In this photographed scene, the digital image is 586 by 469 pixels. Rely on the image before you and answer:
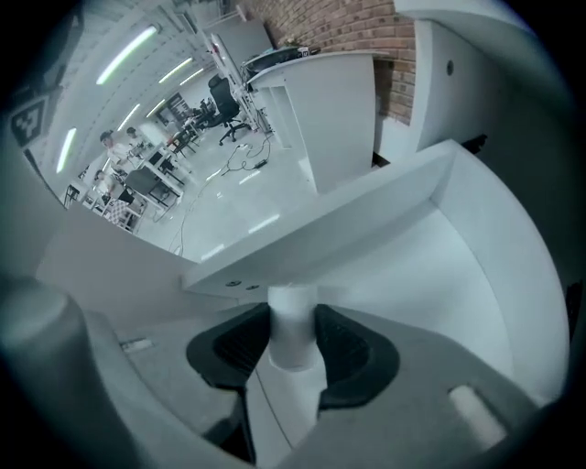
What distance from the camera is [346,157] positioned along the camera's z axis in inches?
32.37

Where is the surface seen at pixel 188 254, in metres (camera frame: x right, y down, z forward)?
(-1.198, 0.214, 1.330)

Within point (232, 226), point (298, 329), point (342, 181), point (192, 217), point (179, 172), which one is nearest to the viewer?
point (298, 329)

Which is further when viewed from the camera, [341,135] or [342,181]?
[342,181]

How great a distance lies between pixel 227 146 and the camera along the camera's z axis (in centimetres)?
217.4

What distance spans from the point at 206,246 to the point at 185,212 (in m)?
0.913

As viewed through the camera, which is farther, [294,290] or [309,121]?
[309,121]

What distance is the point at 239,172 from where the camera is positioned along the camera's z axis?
160.5 cm

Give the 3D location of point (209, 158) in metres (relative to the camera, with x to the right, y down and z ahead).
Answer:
(-1.629, -1.461, 2.204)

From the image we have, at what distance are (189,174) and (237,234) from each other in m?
2.286

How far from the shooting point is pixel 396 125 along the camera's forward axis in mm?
578

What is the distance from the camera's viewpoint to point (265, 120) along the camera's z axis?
1.728 m

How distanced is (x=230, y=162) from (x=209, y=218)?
3.205ft

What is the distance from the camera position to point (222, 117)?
1.941 meters

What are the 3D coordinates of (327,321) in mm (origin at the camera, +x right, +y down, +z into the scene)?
(22, 59, 84)

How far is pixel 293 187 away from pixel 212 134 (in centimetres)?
366.1

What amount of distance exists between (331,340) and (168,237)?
96.70 inches

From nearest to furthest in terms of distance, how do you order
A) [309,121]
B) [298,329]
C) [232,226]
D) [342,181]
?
[298,329]
[309,121]
[342,181]
[232,226]

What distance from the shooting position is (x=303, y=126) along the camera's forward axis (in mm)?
595

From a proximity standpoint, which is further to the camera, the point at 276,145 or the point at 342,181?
the point at 276,145

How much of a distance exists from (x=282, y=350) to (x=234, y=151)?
2542mm

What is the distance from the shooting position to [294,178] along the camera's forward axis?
1256 millimetres

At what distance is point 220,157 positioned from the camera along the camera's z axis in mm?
2048
